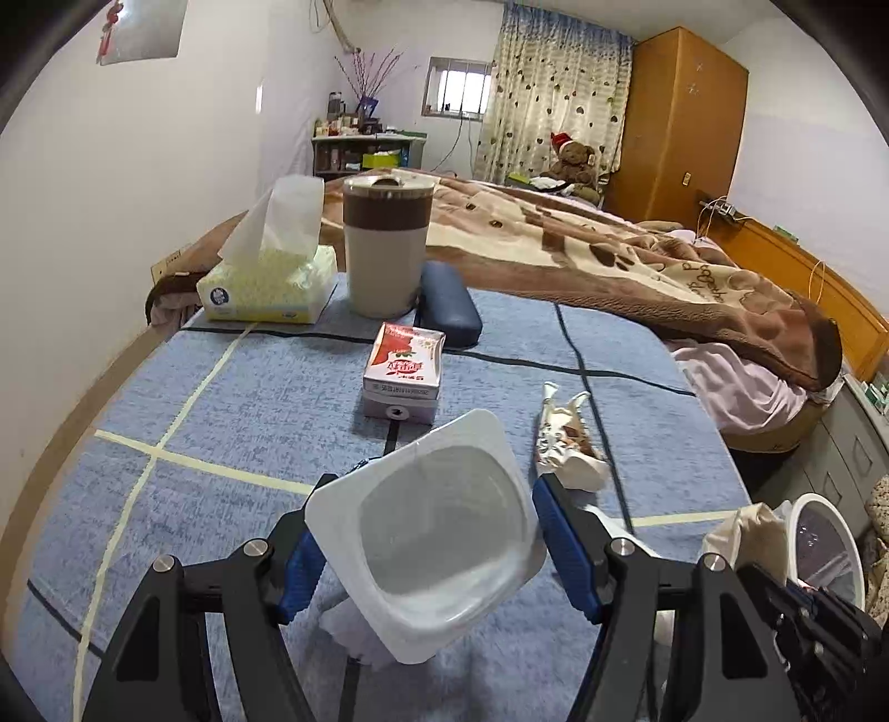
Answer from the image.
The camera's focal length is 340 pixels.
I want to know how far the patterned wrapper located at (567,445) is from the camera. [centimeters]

20.6 centimeters

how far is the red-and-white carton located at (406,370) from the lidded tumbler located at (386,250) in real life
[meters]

0.130 meters

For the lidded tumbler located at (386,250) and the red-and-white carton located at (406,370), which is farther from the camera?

the lidded tumbler

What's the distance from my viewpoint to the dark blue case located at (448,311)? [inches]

12.4 inches

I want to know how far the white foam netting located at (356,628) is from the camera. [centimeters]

13.1 centimeters

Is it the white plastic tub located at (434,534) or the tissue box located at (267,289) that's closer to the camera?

the white plastic tub

